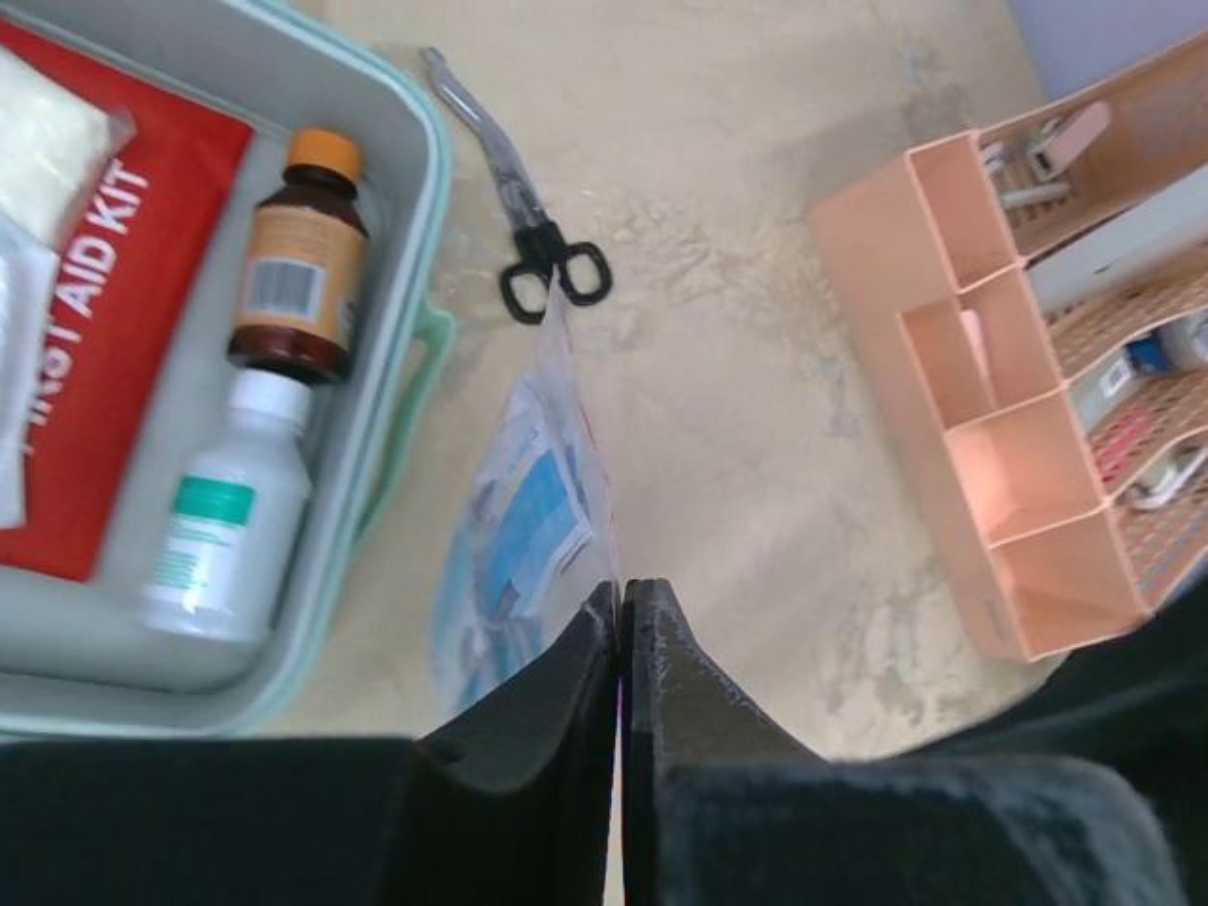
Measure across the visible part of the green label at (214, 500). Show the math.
Actual size ≈ 2.5 cm
Opposite edges: (178, 494), (250, 507)
Size in pixels = √((250 − 178)² + (507 − 494)²) = 73 px
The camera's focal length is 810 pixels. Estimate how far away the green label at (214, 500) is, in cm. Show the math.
Depth = focal length × actual size / size in pixels = 810 × 2.5 / 73 = 27.7 cm
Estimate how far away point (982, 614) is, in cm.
53.9
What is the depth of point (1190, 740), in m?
0.220
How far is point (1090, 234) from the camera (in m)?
0.459
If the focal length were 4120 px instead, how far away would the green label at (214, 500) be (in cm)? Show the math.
Depth = focal length × actual size / size in pixels = 4120 × 2.5 / 73 = 141.1 cm
